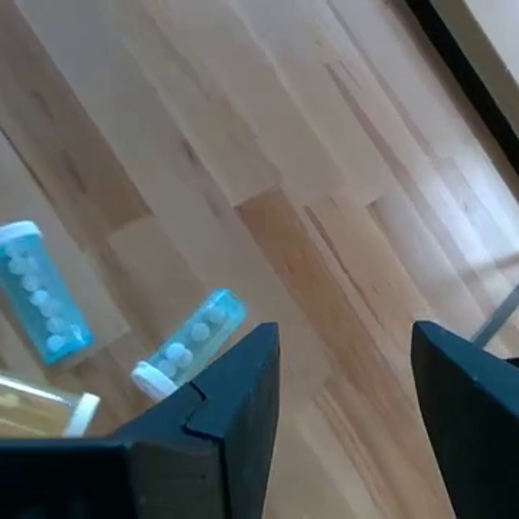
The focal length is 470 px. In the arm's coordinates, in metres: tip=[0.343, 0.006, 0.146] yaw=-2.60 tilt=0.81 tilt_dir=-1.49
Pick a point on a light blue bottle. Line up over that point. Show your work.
Light blue bottle: pixel (9, 247)
Spot straight below the gripper: (199, 386)
Offset right in the image ≈ -0.096 m
Offset up in the image ≈ 0.056 m
Image right, in the arm's axes = (cos(yaw), sin(yaw)) = (cos(-2.60), sin(-2.60)) = (-0.857, -0.516)
Image up, in the arm's axes = (-sin(yaw), cos(yaw)) = (0.516, -0.857)
Move = offset right × image right + offset up × image up = -0.096 × (-0.857, -0.516) + 0.056 × (0.516, -0.857) = (0.111, 0.002) m
Goal = tip + move = (0.343, 0.006) + (0.111, 0.002) = (0.454, 0.008) m
Distance to move = √(0.111² + 0.002²) = 0.111 m
Lined up already (within 0.02 m)? 0.111 ≥ 0.02, so no
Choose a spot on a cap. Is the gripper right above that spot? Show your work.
Cap: pixel (150, 379)
Spot straight below the gripper: (199, 386)
Offset right in the image ≈ -0.027 m
Offset up in the image ≈ 0.001 m
Image right, in the arm's axes = (cos(yaw), sin(yaw)) = (cos(-2.60), sin(-2.60)) = (-0.857, -0.516)
Image up, in the arm's axes = (-sin(yaw), cos(yaw)) = (0.516, -0.857)
Move = offset right × image right + offset up × image up = -0.027 × (-0.857, -0.516) + 0.001 × (0.516, -0.857) = (0.024, 0.013) m
Goal = tip + move = (0.343, 0.006) + (0.024, 0.013) = (0.367, 0.019) m
Distance to move = √(0.024² + 0.013²) = 0.027 m
Lined up (within 0.02 m)? 0.027 ≥ 0.02, so no
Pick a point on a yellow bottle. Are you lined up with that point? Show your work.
Yellow bottle: pixel (13, 408)
Spot straight below the gripper: (199, 386)
Offset right in the image ≈ -0.083 m
Offset up in the image ≈ -0.013 m
Image right, in the arm's axes = (cos(yaw), sin(yaw)) = (cos(-2.60), sin(-2.60)) = (-0.857, -0.516)
Image up, in the arm's axes = (-sin(yaw), cos(yaw)) = (0.516, -0.857)
Move = offset right × image right + offset up × image up = -0.083 × (-0.857, -0.516) + (-0.013) × (0.516, -0.857) = (0.064, 0.054) m
Goal = tip + move = (0.343, 0.006) + (0.064, 0.054) = (0.407, 0.060) m
Distance to move = √(0.064² + 0.054²) = 0.084 m
Lined up (within 0.02 m)? 0.084 ≥ 0.02, so no
